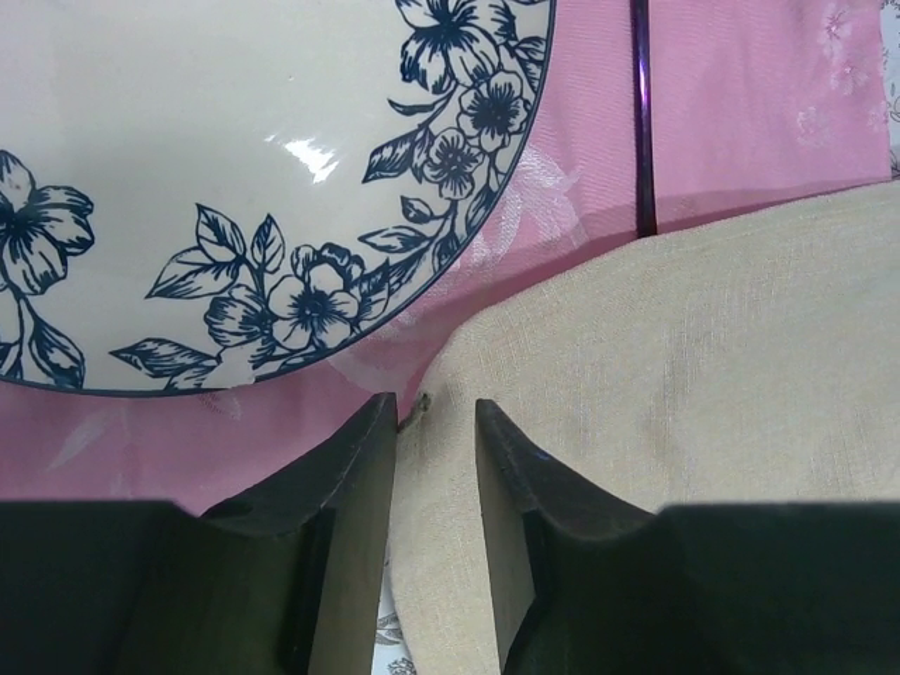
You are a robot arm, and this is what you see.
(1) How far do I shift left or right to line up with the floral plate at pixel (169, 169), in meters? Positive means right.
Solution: -0.07
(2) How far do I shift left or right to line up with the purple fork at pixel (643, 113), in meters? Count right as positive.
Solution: 0.07
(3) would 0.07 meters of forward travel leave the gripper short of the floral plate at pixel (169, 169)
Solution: no
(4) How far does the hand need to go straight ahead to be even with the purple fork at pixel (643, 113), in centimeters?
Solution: 10
